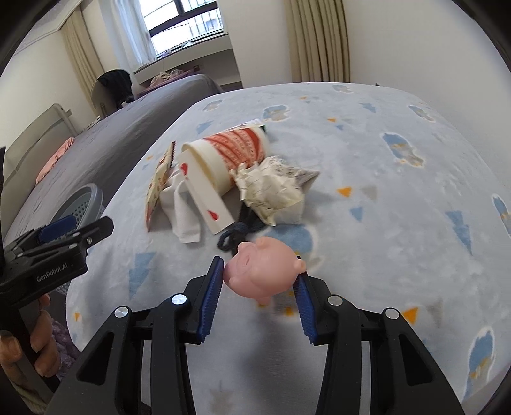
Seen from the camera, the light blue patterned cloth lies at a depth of 14.4cm.
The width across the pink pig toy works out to 3.5cm.
